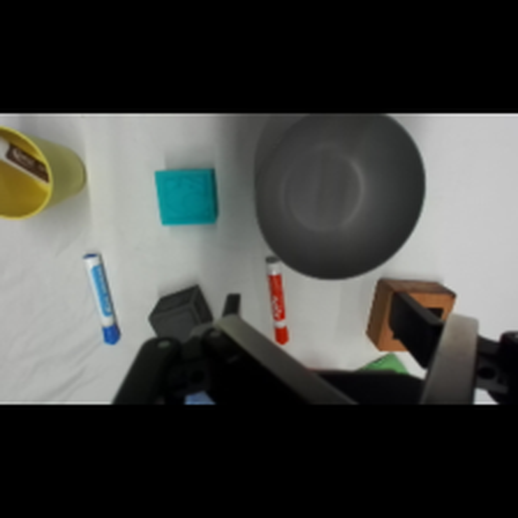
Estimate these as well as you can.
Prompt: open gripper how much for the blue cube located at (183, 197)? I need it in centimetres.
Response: Around 5.6 centimetres.

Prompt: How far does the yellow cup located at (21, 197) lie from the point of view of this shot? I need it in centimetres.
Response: Around 29.2 centimetres.

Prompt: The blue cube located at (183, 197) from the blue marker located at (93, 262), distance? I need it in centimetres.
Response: Around 14.9 centimetres.

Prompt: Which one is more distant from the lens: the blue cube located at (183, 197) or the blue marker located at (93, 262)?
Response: The blue marker.

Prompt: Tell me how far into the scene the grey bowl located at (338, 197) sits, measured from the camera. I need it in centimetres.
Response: Around 34.4 centimetres.

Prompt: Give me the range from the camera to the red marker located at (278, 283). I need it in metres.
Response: Around 0.361 metres.

